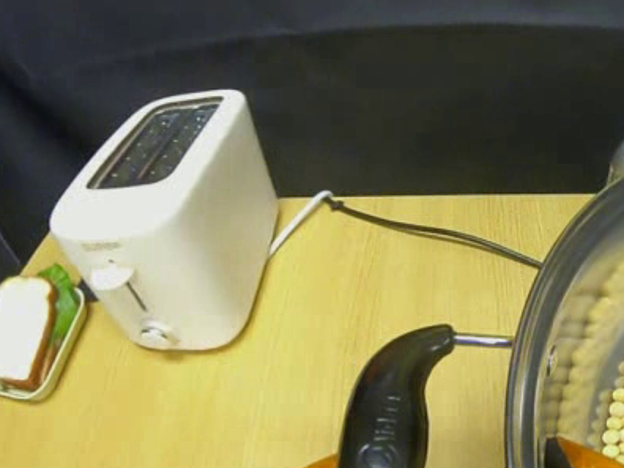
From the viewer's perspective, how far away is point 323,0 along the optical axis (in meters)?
0.53

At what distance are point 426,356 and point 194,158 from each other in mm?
286

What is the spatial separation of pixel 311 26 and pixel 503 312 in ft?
1.36

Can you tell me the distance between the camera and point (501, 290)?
41.1 cm

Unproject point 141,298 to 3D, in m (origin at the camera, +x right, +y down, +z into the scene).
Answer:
(-0.135, 0.054, 0.375)

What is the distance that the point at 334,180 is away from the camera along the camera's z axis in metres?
0.67

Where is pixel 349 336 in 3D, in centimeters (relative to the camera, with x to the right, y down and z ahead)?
(2.8, 9.5, 40.9)

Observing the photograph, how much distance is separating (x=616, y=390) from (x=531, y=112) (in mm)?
477

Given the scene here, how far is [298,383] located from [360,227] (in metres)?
0.20

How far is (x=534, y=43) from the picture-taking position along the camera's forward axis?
1.646ft

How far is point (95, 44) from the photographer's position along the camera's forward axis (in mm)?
574

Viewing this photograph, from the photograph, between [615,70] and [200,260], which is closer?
[200,260]

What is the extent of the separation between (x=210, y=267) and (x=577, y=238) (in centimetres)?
28.5

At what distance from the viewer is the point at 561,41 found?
0.49 meters

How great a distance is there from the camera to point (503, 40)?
51.1cm

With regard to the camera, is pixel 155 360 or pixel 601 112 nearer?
pixel 155 360

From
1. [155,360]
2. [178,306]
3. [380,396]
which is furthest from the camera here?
[155,360]

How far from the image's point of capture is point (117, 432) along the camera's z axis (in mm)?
371

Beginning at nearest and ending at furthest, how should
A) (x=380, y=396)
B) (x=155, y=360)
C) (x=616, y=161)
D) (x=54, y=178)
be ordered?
(x=380, y=396), (x=616, y=161), (x=155, y=360), (x=54, y=178)

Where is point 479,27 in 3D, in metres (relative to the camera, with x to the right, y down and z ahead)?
(0.176, -0.271, 0.510)

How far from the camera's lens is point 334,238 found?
1.670 feet

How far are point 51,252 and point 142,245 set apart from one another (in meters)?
0.33

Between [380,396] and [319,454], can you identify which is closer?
[380,396]
